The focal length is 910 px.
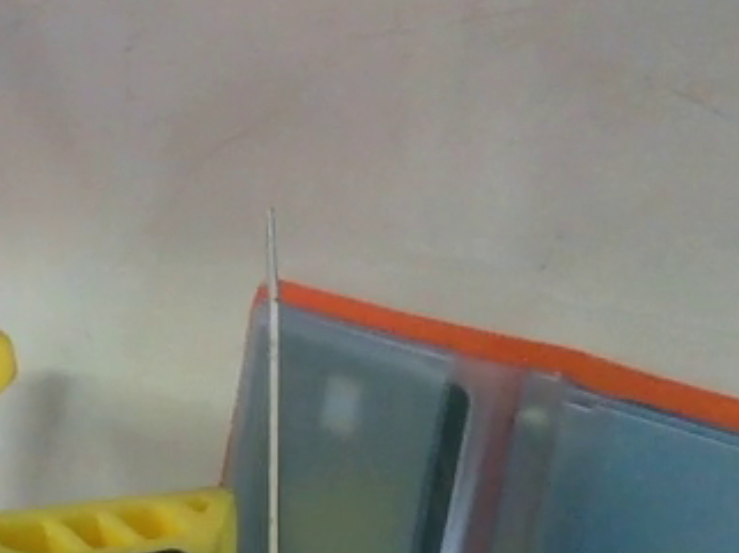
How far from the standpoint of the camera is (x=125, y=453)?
23.3 cm

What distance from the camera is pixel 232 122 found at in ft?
0.691

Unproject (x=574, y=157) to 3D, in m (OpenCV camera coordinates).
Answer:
(0.034, -0.020, 0.158)

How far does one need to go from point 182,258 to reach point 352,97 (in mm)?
62

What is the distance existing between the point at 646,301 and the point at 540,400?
0.023 metres

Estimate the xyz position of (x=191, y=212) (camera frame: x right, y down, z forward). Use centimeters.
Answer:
(-4.4, -1.6, 21.9)

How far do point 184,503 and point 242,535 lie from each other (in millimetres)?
37

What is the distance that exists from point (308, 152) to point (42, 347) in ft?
0.381

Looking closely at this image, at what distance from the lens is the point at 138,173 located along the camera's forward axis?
0.233 meters

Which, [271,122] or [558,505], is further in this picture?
[271,122]

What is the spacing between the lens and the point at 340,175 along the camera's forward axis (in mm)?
190

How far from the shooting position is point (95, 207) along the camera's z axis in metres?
0.245

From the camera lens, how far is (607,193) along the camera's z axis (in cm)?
15.4

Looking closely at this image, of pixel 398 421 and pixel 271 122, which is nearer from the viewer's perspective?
pixel 398 421

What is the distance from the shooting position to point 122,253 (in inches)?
9.30

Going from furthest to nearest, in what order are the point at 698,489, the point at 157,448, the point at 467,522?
the point at 157,448 > the point at 467,522 > the point at 698,489

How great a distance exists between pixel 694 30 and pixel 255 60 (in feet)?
0.319

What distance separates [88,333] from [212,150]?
0.225ft

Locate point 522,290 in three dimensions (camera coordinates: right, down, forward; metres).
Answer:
(0.026, 0.003, 0.163)

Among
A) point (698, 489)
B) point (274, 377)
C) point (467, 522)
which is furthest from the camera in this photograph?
point (274, 377)

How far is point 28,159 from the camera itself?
0.877 ft

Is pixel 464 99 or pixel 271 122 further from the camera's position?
pixel 271 122

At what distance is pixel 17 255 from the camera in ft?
0.885
